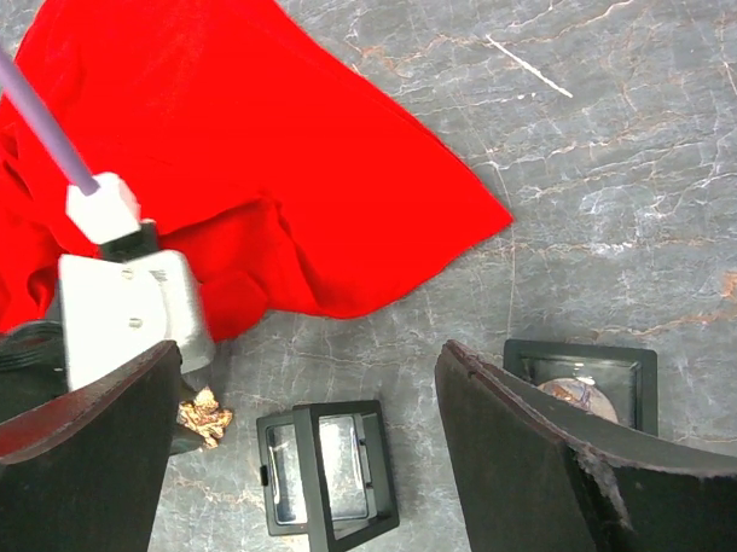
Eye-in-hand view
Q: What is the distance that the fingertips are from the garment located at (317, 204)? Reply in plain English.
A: 20.7 cm in a straight line.
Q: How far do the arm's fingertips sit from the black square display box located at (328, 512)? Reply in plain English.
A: The gap is 12.2 cm.
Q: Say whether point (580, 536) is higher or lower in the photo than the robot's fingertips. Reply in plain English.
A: In the photo, point (580, 536) appears lower than the robot's fingertips.
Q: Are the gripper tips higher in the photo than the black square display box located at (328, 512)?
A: Yes.
